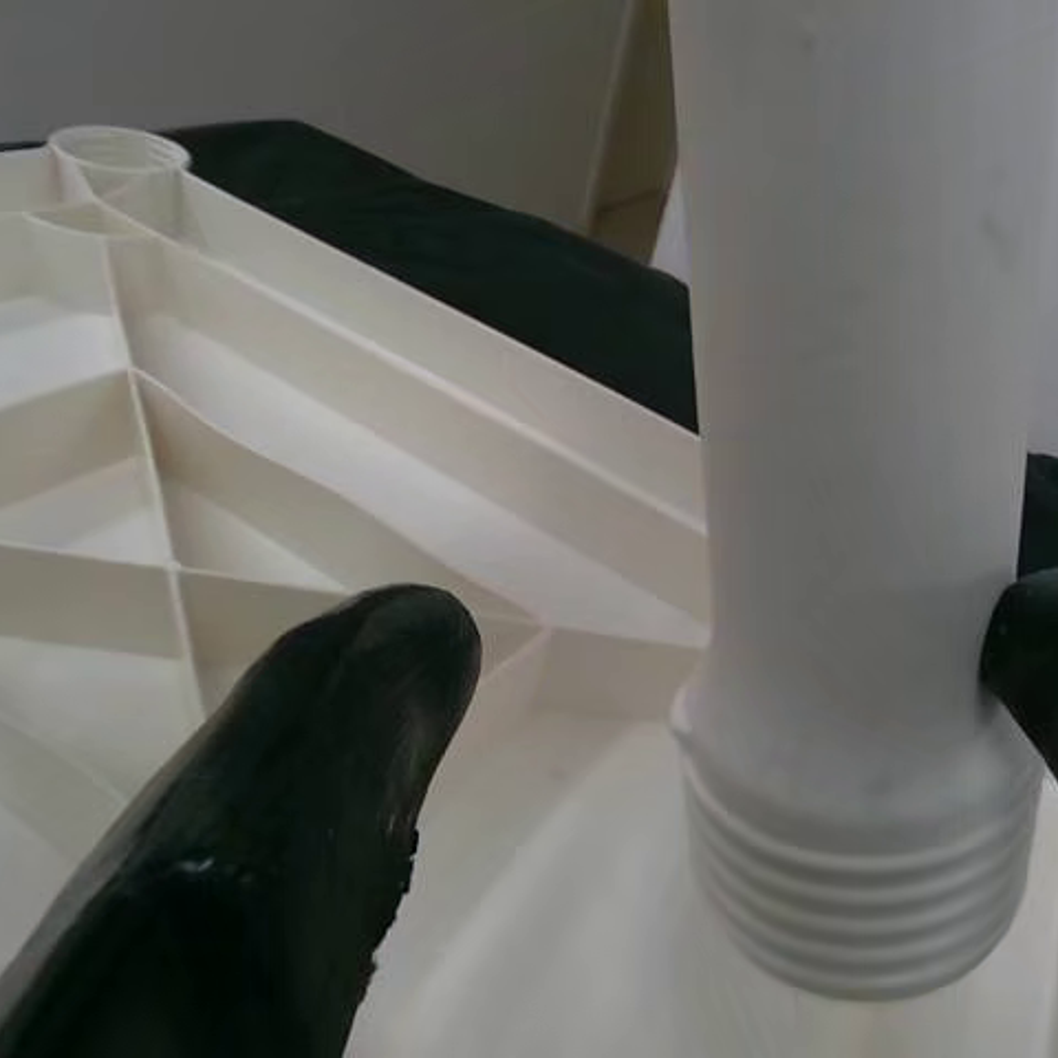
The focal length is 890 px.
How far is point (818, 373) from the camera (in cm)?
8.1
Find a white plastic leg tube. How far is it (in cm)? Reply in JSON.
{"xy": [865, 137], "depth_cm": 7.2}
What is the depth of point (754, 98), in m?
0.073
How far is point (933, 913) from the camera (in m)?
0.096
